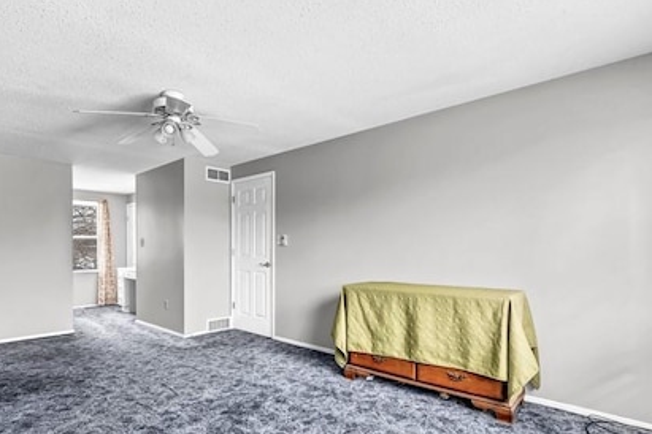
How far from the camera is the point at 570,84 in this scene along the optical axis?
2.91 m

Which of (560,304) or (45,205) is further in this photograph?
(45,205)

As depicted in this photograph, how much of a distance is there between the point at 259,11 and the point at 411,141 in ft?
6.74

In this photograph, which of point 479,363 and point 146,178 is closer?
point 479,363

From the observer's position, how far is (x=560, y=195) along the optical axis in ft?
9.46

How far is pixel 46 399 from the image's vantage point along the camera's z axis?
8.74 feet

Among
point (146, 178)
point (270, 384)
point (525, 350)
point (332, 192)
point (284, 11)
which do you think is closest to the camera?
point (284, 11)

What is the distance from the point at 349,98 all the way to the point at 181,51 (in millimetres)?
1381

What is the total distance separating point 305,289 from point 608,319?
277 cm

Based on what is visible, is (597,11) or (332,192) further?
(332,192)

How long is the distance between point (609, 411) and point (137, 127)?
436 cm

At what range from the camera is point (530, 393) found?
2905 mm

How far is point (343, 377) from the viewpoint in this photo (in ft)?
11.0

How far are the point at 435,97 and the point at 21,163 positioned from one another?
194 inches

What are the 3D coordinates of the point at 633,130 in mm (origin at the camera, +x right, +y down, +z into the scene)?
(1947, -535, 2675)

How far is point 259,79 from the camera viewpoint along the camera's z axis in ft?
9.14

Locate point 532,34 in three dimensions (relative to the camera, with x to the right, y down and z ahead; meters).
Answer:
(1.15, -1.03, 2.37)

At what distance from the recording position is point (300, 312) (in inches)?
176

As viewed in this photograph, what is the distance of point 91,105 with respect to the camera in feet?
10.1

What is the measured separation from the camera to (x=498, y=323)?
268 cm

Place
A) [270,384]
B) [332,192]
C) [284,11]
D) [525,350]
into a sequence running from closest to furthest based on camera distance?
1. [284,11]
2. [525,350]
3. [270,384]
4. [332,192]

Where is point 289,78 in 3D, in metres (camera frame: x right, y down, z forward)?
(-0.28, -0.97, 2.79)

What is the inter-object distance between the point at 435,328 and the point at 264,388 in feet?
4.75
